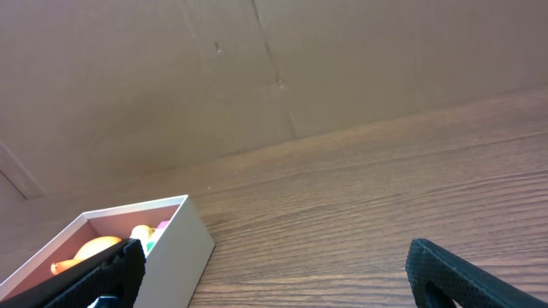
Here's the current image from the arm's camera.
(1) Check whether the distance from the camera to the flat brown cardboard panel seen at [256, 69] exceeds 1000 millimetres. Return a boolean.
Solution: false
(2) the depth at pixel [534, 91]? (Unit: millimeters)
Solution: 492 millimetres
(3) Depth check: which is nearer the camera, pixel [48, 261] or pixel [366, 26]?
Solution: pixel [48, 261]
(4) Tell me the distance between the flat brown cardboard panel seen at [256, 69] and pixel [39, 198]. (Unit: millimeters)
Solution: 819 millimetres
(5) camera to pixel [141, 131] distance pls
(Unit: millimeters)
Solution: 692 millimetres
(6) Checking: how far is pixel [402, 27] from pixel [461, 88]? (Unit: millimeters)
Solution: 169 millimetres
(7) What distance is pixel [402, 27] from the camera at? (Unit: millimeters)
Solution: 498 millimetres
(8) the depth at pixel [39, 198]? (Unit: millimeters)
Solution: 864 millimetres
